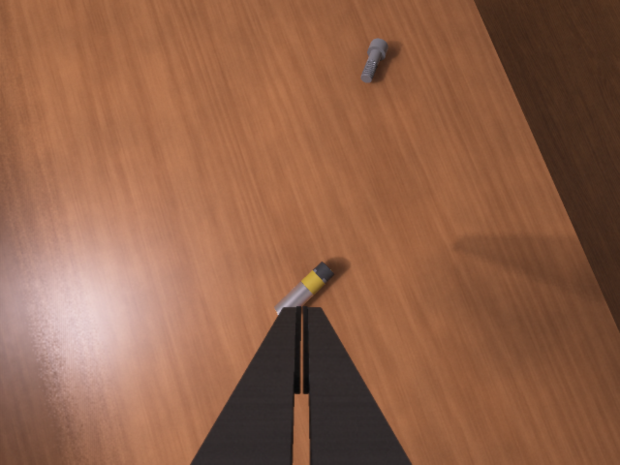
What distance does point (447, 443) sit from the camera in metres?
0.22

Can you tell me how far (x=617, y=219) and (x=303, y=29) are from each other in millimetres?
1298

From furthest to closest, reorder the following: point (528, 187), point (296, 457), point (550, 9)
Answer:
point (550, 9)
point (528, 187)
point (296, 457)

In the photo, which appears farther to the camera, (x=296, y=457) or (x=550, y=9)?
(x=550, y=9)

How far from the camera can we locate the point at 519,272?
0.771 ft

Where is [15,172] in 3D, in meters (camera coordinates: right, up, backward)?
(-0.233, 0.047, -0.233)

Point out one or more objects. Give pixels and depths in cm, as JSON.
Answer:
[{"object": "battery", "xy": [306, 288], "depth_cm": 21.5}, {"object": "bolt", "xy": [375, 56], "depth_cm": 23.8}]

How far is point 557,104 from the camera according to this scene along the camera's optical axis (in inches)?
40.96

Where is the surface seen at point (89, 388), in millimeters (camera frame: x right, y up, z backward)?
(-163, -115, -216)

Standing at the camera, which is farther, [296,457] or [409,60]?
[409,60]

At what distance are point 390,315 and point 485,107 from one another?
19.3 cm

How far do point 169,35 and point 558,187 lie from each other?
123.2cm

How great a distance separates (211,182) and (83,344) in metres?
0.15

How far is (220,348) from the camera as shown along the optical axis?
22.2 cm

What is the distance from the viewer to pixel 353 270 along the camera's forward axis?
231 millimetres

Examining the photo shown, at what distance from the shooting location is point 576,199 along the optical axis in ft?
3.29

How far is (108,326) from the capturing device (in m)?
0.22

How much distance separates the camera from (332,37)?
0.25 metres
